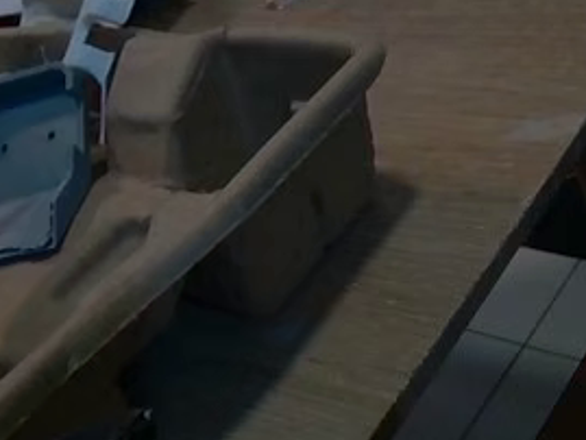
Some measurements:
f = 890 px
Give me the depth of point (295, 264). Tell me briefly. Roughly 251 millimeters.
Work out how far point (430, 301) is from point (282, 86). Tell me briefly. Just about 85 millimeters.
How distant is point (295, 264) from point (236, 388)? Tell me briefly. Around 42 millimeters, point to point.
